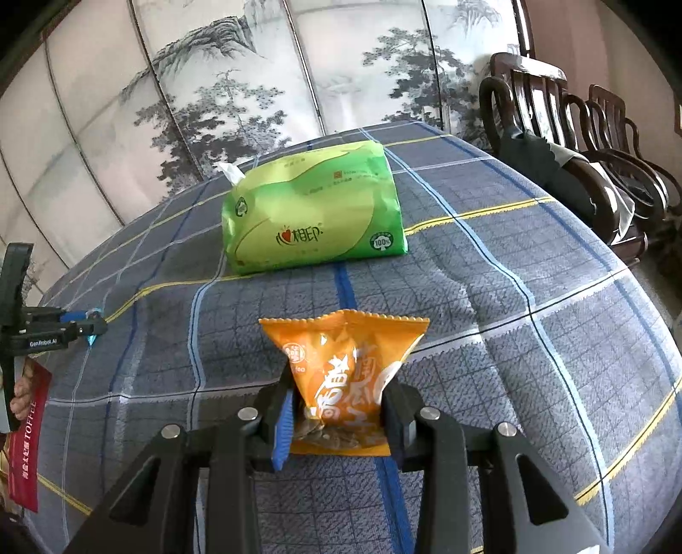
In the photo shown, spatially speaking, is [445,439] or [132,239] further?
[132,239]

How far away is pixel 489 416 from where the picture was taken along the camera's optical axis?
0.315 ft

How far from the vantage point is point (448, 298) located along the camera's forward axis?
13.4 cm

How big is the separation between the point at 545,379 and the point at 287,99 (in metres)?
1.020

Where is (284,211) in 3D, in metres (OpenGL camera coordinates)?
(-0.034, 0.054, -0.161)

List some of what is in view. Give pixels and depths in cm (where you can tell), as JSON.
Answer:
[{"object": "red toffee package", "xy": [27, 434]}, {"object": "green tissue pack", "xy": [313, 213], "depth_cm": 15.8}, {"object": "orange snack packet", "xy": [345, 341], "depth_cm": 9.9}, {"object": "painted folding screen", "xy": [255, 85], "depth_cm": 66.2}]

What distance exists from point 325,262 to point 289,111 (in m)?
0.888

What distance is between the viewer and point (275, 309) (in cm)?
14.9

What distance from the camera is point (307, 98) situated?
753 mm

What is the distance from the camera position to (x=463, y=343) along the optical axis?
12.2 cm

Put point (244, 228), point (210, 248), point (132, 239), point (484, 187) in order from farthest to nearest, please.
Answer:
point (132, 239)
point (210, 248)
point (484, 187)
point (244, 228)

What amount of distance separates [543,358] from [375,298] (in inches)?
3.97

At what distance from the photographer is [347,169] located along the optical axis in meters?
0.152

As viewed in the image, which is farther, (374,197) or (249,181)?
(249,181)

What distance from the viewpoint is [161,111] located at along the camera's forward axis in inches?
23.47

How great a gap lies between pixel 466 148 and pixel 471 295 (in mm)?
284

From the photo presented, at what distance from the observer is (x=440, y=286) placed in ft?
0.458

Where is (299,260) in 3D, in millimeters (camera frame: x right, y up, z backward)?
(-25, 24, -178)
